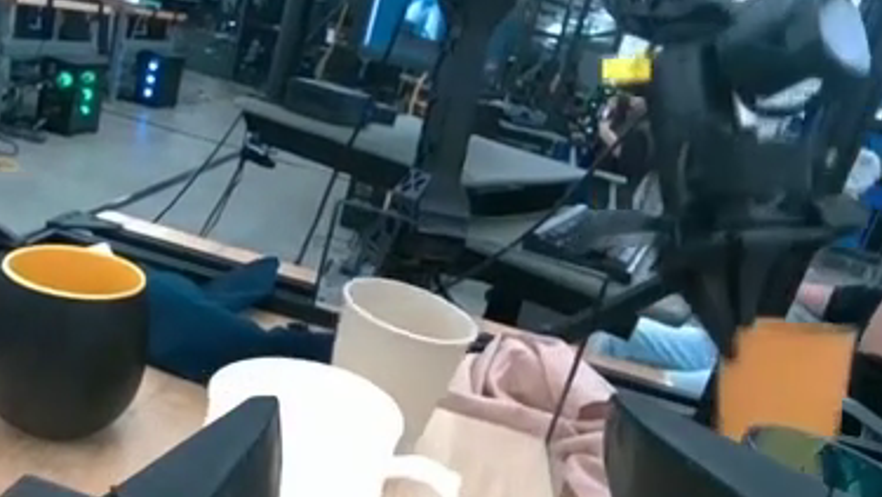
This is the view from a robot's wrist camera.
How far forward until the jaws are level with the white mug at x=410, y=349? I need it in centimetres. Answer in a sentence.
Looking down the gripper's axis, the fingertips are behind the white mug at x=410, y=349 by 32.5 centimetres.
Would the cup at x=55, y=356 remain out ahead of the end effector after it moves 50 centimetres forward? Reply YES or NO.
NO
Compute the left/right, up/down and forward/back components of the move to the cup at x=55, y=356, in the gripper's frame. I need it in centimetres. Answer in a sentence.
In the end effector's own frame, reaching the cup at x=55, y=356 takes a move of 20.7 centimetres to the left, 13.3 centimetres down and 32.4 centimetres forward.
